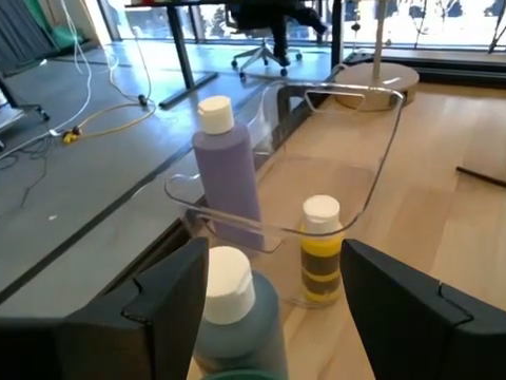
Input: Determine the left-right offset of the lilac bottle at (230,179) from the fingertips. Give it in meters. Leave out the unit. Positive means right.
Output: -0.02
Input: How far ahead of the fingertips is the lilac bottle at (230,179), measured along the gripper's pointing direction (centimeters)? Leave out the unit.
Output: 19
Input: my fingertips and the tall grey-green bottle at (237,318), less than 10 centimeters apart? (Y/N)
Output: Y
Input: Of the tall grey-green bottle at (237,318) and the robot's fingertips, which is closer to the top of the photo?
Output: the robot's fingertips
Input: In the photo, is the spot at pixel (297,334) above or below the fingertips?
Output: below
